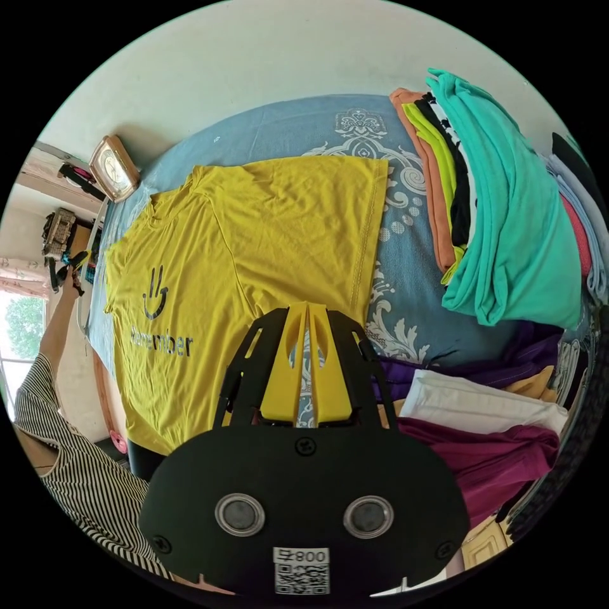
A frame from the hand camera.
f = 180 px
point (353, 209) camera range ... 0.241 metres
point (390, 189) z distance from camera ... 0.231 metres
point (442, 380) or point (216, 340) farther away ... point (216, 340)
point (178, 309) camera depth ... 0.322 metres
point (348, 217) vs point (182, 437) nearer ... point (348, 217)
